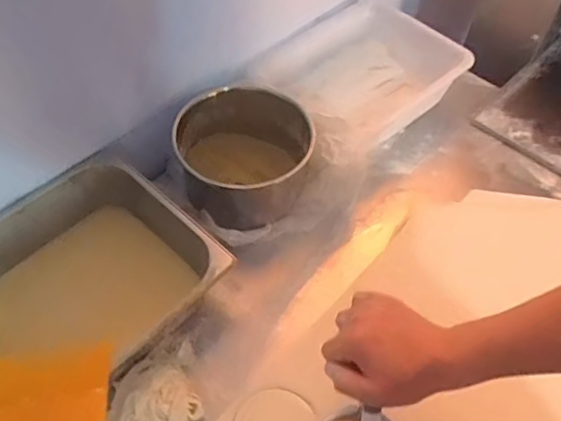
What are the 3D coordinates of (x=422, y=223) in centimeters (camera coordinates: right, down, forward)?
(21.2, 2.0, 84.1)

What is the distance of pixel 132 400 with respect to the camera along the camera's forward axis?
0.634 metres

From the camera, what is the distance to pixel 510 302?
2.704ft

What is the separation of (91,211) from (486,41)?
1020 mm

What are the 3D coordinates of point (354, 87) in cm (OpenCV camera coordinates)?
(13.5, -22.5, 101.8)

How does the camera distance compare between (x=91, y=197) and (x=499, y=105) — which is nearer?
(x=91, y=197)

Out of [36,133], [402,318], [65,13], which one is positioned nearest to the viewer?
[402,318]

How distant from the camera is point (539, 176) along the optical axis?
90.5cm

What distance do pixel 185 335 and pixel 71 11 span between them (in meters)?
0.423

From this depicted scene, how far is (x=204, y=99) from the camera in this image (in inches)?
31.26

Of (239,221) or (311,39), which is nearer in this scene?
(239,221)

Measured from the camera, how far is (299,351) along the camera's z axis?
2.362 feet

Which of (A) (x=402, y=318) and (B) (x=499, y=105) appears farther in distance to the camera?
(B) (x=499, y=105)

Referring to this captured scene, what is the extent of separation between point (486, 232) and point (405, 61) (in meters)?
0.372

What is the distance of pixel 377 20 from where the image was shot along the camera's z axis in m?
1.022

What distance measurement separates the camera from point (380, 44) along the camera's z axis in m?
1.033

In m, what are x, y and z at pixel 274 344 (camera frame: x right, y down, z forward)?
(-0.008, 0.175, 0.724)

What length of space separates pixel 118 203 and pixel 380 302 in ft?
1.274

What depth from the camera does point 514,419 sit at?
2.193ft

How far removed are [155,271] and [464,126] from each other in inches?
22.75

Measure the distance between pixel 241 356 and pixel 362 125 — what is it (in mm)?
446

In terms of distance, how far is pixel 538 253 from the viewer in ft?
2.721

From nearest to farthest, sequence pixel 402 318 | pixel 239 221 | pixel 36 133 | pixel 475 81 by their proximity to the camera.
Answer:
pixel 402 318 → pixel 36 133 → pixel 239 221 → pixel 475 81
